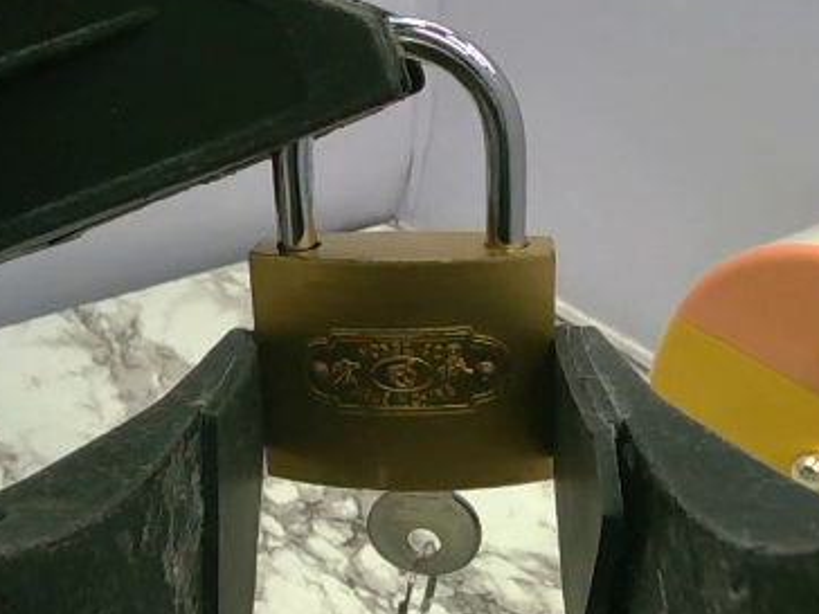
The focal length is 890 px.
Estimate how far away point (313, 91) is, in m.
0.125
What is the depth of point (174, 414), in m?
0.102
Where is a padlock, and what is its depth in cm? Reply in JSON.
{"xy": [403, 340], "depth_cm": 13.3}
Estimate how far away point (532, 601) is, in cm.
54.3
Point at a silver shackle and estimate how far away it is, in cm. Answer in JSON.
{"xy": [435, 46], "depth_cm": 13.3}
